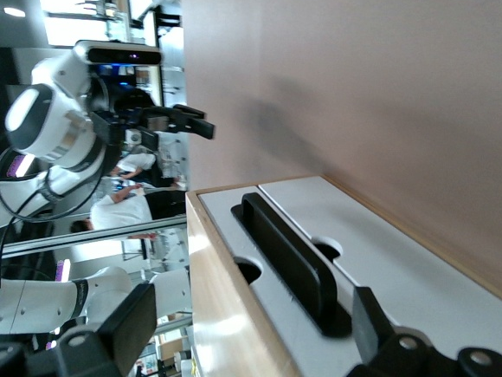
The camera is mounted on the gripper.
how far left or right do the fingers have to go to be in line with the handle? Right: 0.7in.
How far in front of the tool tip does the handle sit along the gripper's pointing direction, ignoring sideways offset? 4.9in.
